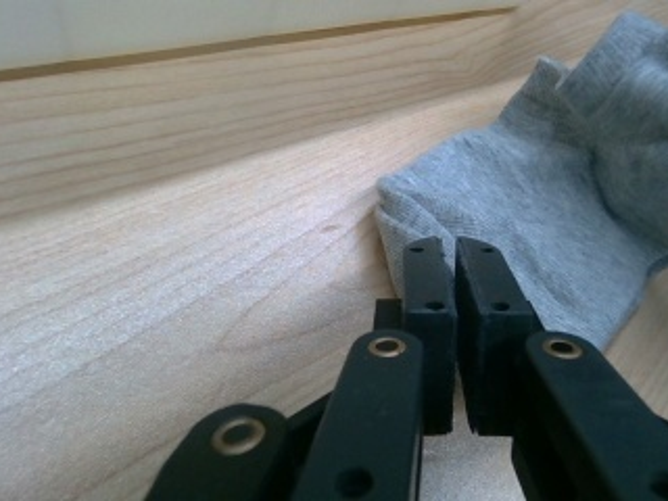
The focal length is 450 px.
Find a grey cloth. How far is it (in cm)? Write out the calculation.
Pixel: (570, 182)
Endpoints: (514, 98), (648, 277)
Span in the image = sqrt((648 - 514)^2 + (277 - 98)^2) = 224 px
Actual span ≈ 7.5 cm
Depth = focal length * actual span / span in the image = 450 * 7.5 / 224 = 15.1 cm
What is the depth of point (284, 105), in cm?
14.2
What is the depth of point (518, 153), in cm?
15.0
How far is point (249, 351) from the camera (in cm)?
9.9
